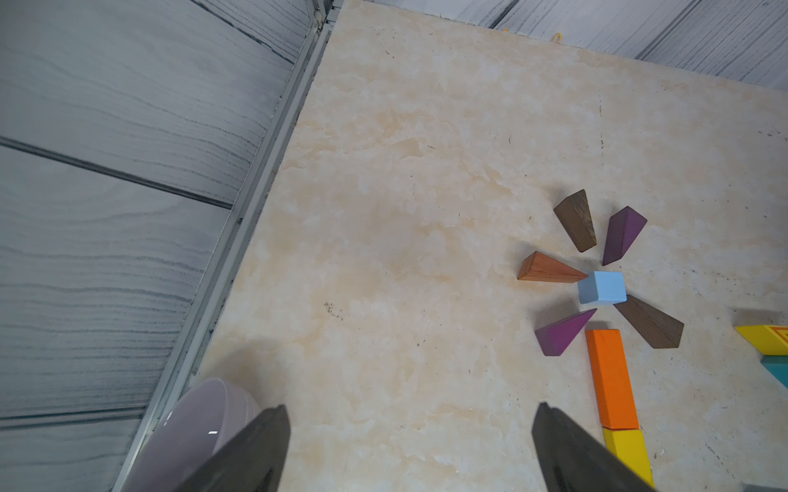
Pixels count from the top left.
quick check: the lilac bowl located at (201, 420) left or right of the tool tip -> left
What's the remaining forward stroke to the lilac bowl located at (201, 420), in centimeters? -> 10.0
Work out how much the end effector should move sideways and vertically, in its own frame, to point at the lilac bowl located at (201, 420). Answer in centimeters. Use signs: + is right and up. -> [-18.4, -14.6]
